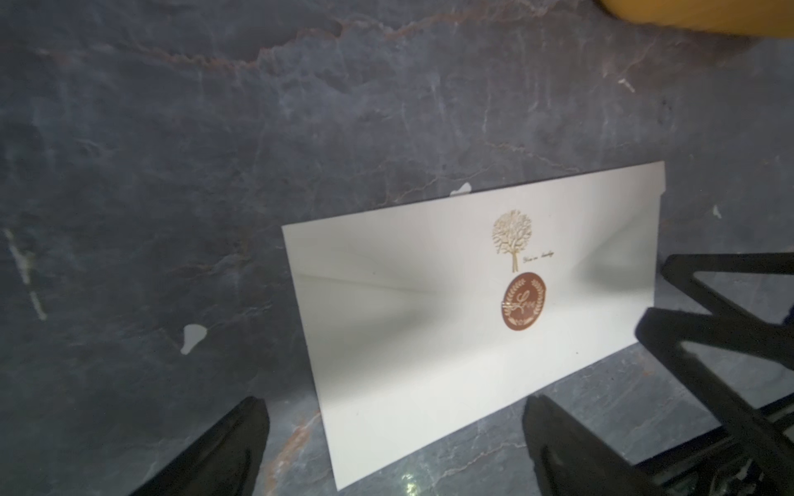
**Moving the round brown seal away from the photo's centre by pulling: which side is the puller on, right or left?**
right

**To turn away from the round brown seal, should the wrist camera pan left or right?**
left

